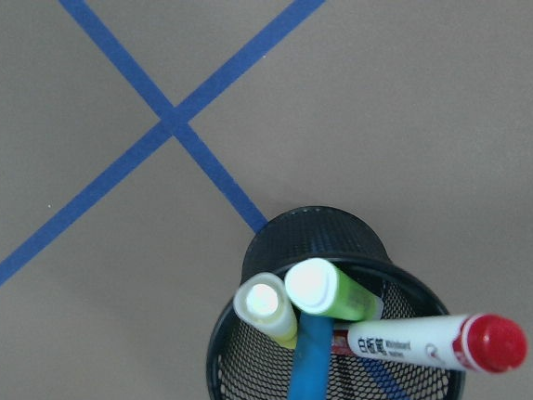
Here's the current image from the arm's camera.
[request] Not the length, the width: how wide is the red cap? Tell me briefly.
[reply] In reality, the red cap is 1.3 cm wide.
